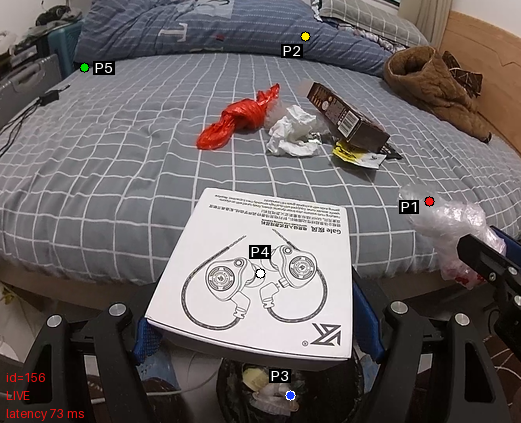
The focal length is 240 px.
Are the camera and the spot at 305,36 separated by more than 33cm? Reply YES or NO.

YES

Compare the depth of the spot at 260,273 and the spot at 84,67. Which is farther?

the spot at 84,67

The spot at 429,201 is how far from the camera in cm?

approximately 14.0cm

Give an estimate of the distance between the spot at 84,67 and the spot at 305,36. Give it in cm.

approximately 100.7cm

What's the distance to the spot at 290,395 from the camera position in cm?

approximately 50.5cm

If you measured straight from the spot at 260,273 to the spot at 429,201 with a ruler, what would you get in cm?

approximately 13.7cm

